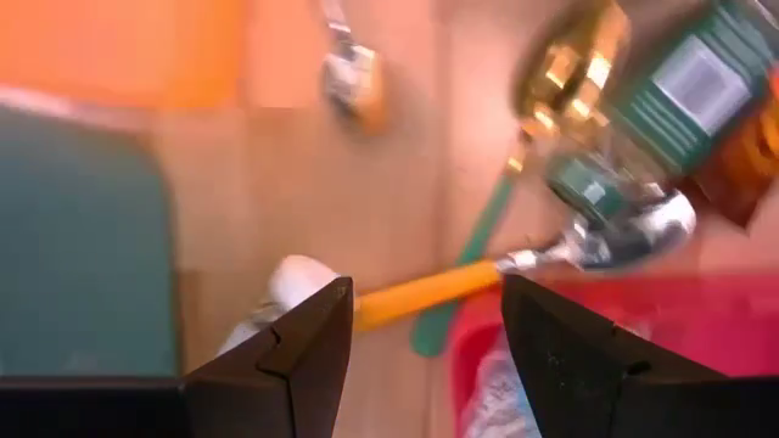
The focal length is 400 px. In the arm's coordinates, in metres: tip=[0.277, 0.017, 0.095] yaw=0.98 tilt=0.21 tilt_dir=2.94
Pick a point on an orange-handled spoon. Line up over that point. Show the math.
Orange-handled spoon: at (425, 292)
Going straight down, the gripper lands at: (428, 224)
Error right in the image: about -0.001 m
Error up in the image: about -0.037 m
Image right, in the arm's axes = (cos(yaw), sin(yaw)) = (cos(0.98), sin(0.98)) = (0.557, 0.830)
Image up, in the arm's axes = (-sin(yaw), cos(yaw)) = (-0.830, 0.557)
Move = error right * image right + error up * image up = -0.001 * (0.557, 0.830) + (-0.037) * (-0.830, 0.557) = (0.030, -0.021) m
Goal = tip + move = (0.277, 0.017) + (0.030, -0.021) = (0.307, -0.004) m
Length of the move = sqrt(0.030^2 + (-0.021)^2) = 0.037 m
Lined up before moving (within 0.02 m)? 0.037 >= 0.02, so no
